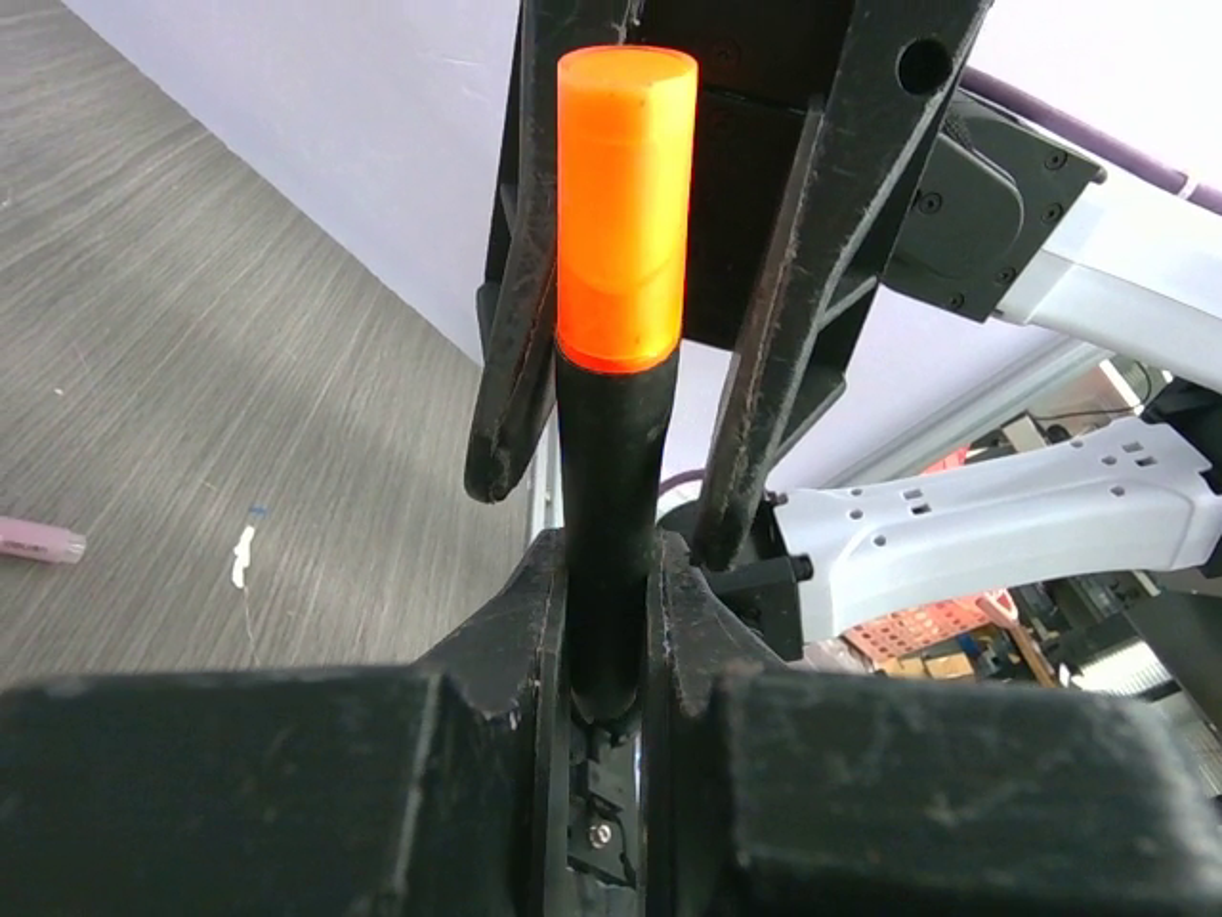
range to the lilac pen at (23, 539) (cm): 23.7
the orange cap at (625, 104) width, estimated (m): 0.013
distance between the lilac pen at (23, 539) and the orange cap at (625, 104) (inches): 10.3
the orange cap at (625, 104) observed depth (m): 0.065
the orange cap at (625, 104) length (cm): 3.2
